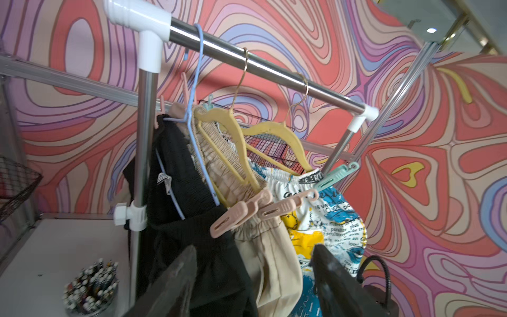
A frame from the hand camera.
Does the extended centerline of the gripper come within 2 centimetres of the pink clothespin at (233, 219)? Reply YES or NO.
Answer: NO
How much more must the gripper move forward for its fingers to be level with the pink clothespin at (233, 219) in centimeters? Write numbers in words.
Answer: seven centimetres
